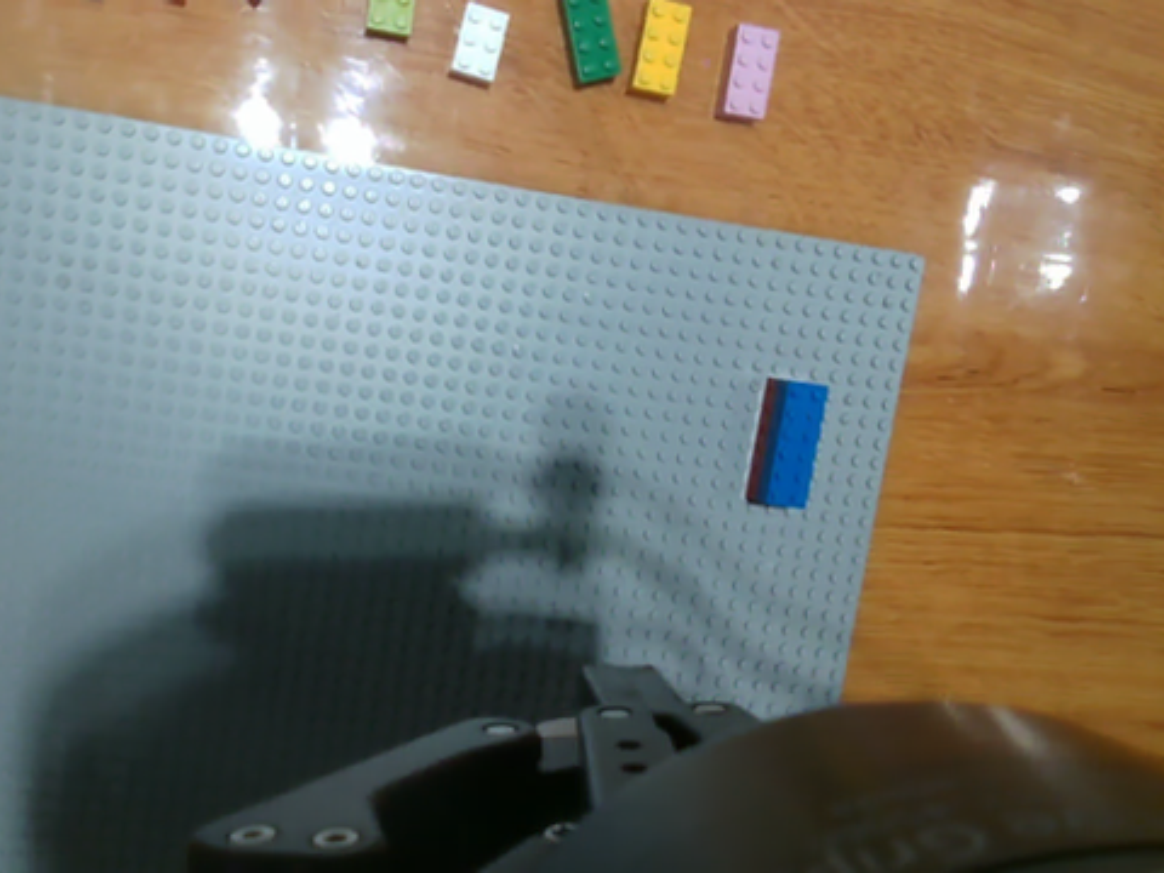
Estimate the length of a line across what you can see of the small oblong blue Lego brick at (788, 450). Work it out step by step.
Real size ≈ 4.6 cm
Endpoints: (780, 505), (798, 385)
Size in the image = sqrt((798 - 780)^2 + (505 - 385)^2) = 121 px
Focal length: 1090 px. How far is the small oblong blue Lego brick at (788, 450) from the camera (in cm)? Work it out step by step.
Distance = focal length * real size / size in the image = 1090 * 4.6 / 121 = 41.4 cm
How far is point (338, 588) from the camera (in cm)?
41.8
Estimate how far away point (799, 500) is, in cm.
42.2
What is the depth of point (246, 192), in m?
0.398
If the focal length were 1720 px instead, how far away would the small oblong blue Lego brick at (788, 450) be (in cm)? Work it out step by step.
Distance = focal length * real size / size in the image = 1720 * 4.6 / 121 = 65.4 cm
